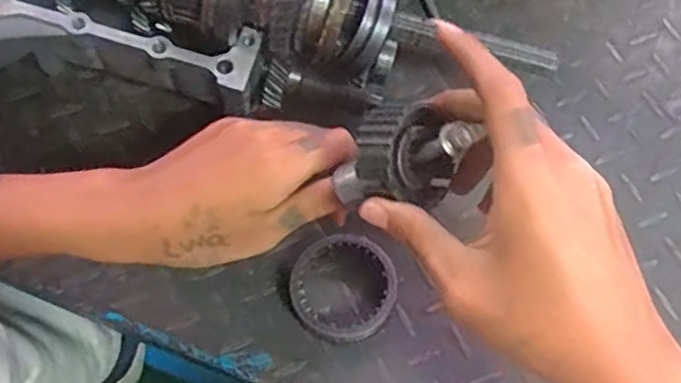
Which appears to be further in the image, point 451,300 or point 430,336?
point 430,336

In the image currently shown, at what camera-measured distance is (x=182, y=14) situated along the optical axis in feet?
1.516

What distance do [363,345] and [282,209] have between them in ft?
0.412

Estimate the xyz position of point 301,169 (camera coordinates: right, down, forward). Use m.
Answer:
(-0.022, -0.013, 0.399)

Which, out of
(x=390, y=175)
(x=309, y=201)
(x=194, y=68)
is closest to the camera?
(x=390, y=175)

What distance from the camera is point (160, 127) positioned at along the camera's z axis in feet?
1.815

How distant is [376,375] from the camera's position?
18.16 inches

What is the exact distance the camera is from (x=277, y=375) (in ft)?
1.517

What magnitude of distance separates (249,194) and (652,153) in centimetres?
32.1

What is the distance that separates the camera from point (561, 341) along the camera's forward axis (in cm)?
29.8

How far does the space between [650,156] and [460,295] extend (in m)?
0.287

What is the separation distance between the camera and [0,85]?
0.544m

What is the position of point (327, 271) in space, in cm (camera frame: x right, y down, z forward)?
(-0.9, 5.6, 49.4)

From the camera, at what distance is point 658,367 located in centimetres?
29.7

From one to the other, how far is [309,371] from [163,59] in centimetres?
22.6

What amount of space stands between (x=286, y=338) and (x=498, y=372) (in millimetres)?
144

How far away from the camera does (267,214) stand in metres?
0.401

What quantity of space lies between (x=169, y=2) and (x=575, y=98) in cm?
31.8

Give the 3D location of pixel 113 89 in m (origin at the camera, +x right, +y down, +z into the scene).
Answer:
(-0.179, -0.080, 0.553)

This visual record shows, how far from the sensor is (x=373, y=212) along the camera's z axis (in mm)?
353

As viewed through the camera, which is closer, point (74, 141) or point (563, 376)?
point (563, 376)

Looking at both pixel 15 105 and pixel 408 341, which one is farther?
pixel 15 105

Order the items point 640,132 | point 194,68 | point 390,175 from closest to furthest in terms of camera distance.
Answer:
1. point 390,175
2. point 194,68
3. point 640,132
